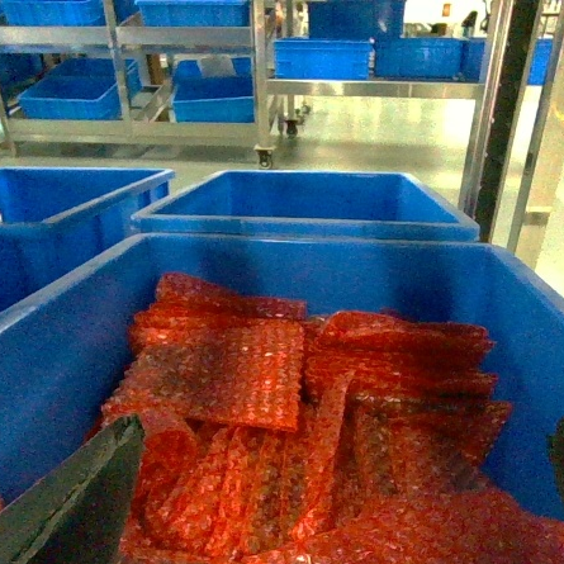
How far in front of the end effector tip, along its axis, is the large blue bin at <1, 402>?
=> Estimated 13.5 cm.
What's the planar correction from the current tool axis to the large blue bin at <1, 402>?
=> In the gripper's frame, pointing the fingers straight at the large blue bin at <1, 402> calls for a shift of 17.1 cm to the left and 10.9 cm down.
